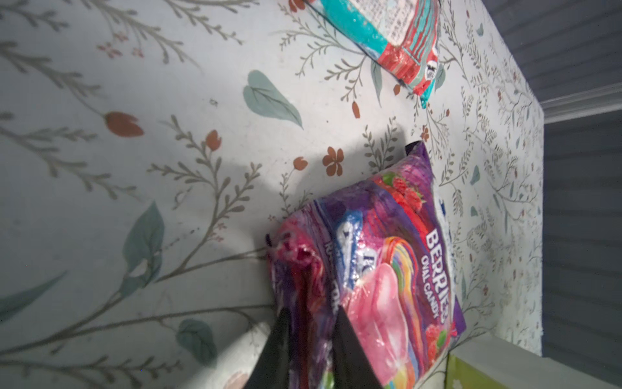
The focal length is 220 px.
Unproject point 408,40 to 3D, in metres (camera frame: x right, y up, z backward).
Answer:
(0.057, 0.085, -0.128)

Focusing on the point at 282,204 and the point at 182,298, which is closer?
the point at 182,298

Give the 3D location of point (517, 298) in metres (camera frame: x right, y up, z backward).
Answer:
(0.336, -0.157, -0.354)

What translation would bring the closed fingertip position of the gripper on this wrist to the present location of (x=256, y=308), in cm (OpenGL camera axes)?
(-2.4, 0.3, -0.4)

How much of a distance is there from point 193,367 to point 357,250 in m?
0.076

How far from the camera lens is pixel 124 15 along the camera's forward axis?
7.3 cm

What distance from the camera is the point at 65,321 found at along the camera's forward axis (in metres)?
0.064

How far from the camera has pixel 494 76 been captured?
293mm

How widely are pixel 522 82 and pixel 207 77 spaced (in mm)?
520

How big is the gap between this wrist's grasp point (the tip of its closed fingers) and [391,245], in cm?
4.7

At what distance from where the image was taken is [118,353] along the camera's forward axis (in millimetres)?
71

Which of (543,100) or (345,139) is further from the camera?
(543,100)

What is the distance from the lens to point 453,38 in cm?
22.1

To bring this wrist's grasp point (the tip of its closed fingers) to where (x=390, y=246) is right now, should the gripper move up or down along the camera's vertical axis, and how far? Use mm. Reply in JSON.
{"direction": "up", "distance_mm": 30}

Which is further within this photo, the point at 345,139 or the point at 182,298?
the point at 345,139

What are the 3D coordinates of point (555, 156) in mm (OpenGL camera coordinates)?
(594, 89, -529)

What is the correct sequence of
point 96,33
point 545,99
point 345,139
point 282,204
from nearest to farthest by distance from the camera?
point 96,33, point 282,204, point 345,139, point 545,99

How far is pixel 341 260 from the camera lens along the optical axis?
0.079m

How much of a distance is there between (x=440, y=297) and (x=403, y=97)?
13.1 centimetres

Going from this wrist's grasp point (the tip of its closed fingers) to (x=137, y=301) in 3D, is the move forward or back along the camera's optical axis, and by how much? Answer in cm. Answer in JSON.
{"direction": "back", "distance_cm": 2.0}

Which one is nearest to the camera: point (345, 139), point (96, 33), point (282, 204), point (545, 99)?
point (96, 33)

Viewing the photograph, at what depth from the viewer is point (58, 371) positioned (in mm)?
63

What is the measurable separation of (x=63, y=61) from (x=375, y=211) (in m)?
0.115

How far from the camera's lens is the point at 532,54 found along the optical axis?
1.311 ft

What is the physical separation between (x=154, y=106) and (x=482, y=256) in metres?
0.336

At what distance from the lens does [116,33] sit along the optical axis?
7.1cm

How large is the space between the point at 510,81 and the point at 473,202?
0.231m
